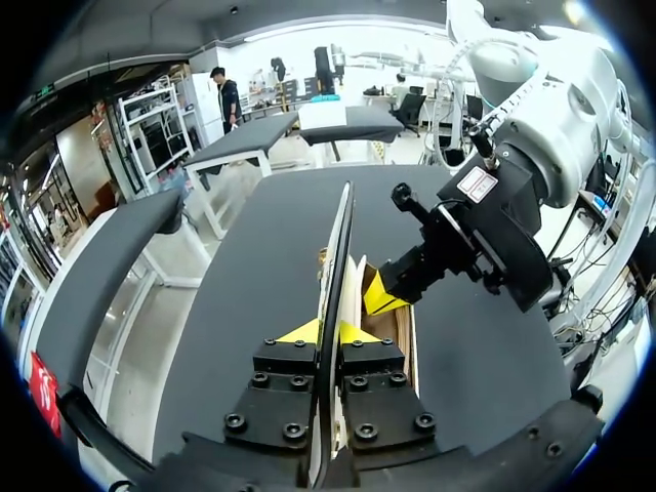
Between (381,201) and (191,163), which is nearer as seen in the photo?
(381,201)

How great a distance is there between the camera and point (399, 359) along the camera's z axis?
0.077 m

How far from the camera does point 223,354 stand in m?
0.296

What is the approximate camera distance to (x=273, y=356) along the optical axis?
0.252ft

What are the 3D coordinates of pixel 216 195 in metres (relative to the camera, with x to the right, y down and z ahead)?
(-1.507, -0.668, 2.630)

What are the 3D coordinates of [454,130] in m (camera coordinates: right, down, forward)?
(1.255, -1.125, 1.663)

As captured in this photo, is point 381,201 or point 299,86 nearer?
point 381,201

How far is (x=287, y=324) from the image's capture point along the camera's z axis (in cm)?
33.4

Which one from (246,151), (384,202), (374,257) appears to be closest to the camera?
(374,257)

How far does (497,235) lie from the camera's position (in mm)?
106

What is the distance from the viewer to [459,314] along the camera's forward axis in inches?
11.90

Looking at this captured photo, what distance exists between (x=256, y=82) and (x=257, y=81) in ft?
0.131

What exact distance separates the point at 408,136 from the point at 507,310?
4.433 m

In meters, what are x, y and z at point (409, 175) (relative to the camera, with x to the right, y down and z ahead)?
(0.280, -0.235, 0.682)

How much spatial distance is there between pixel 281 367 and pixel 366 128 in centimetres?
154.6

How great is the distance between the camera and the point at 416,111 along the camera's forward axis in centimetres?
328.8

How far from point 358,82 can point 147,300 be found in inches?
223.26

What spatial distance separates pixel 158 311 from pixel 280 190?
1.456 meters

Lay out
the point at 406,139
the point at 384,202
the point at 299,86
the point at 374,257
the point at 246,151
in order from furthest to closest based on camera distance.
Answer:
1. the point at 299,86
2. the point at 406,139
3. the point at 246,151
4. the point at 384,202
5. the point at 374,257

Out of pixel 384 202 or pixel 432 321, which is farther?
pixel 384 202

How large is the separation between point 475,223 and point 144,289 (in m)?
1.969

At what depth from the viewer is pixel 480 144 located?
0.108 metres

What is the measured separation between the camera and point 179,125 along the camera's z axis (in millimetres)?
3064
